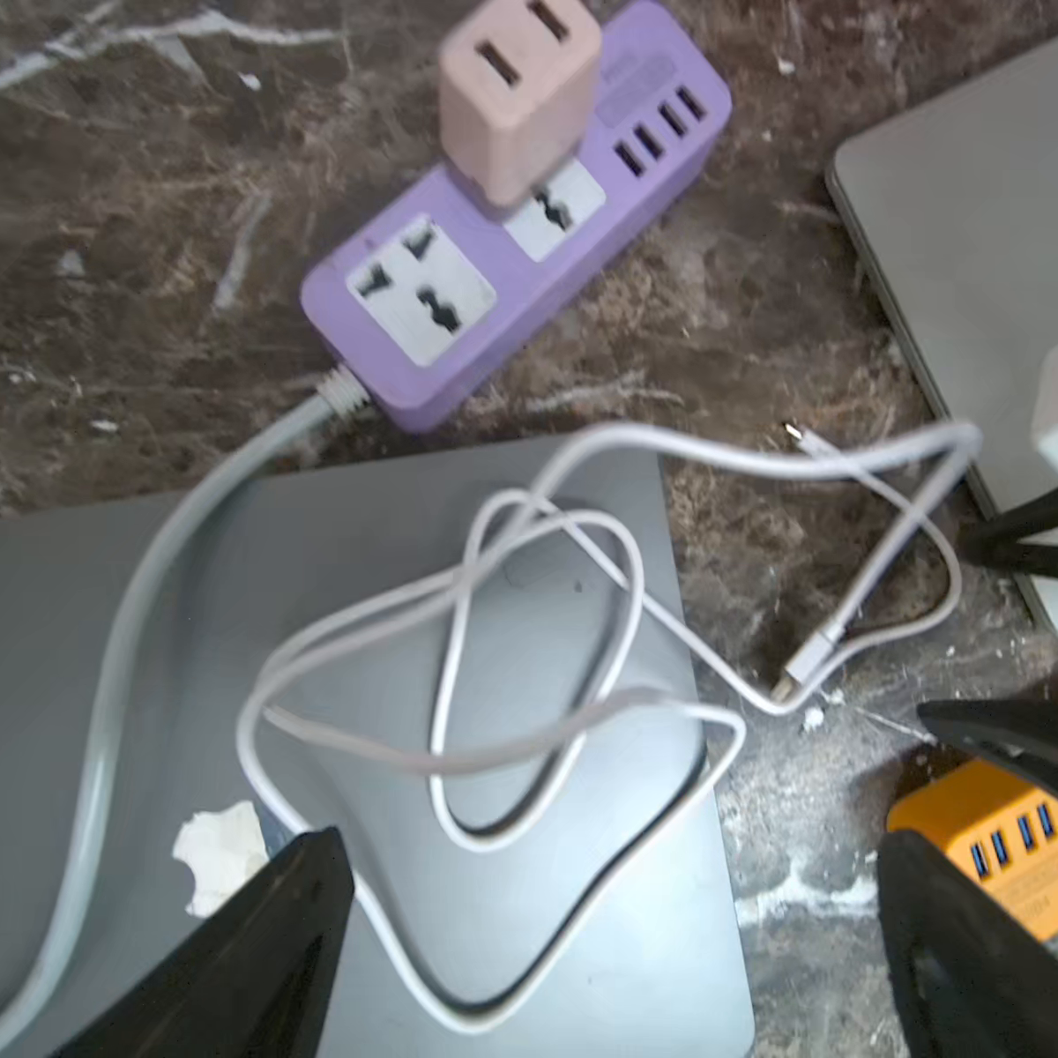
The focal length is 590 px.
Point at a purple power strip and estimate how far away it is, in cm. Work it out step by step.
Position in the image: (435, 280)
Edges: (350, 367), (710, 66)
Size in the image = sqrt((710 - 350)**2 + (367 - 66)**2) = 469 px
Actual size ~ 15.8 cm
Depth = focal length * actual size / size in the image = 590 * 15.8 / 469 = 19.9 cm
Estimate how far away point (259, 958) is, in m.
0.07
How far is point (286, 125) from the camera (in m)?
0.21
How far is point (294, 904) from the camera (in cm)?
8.0
